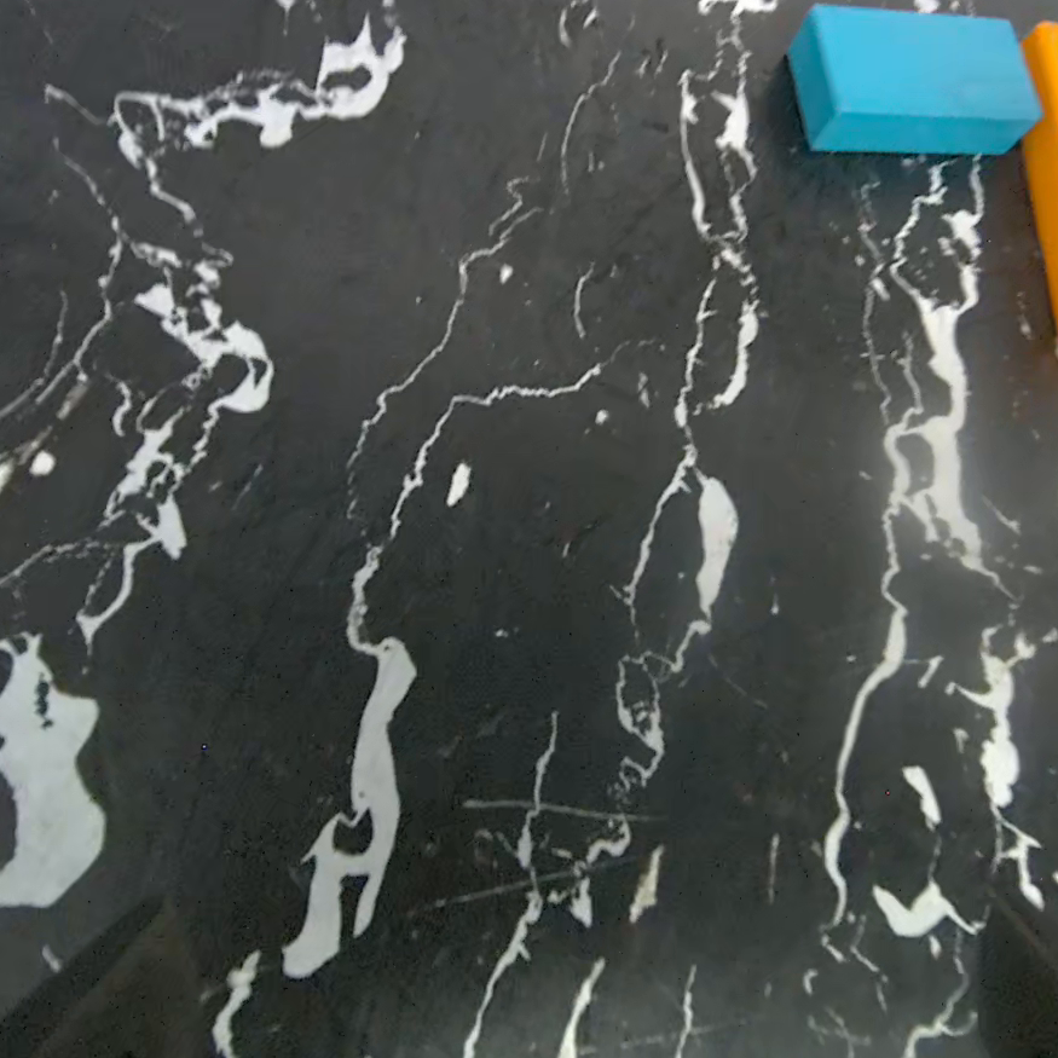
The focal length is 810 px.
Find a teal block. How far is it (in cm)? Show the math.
Pixel: (903, 79)
Edges: (794, 77), (1033, 84)
Apparent size = √((1033 − 794)² + (84 − 77)²) = 239 px
True size ≈ 6.4 cm
Distance = focal length × true size / apparent size = 810 × 6.4 / 239 = 21.7 cm
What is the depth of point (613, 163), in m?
0.191
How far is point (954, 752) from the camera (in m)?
0.169
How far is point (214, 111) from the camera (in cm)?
17.2
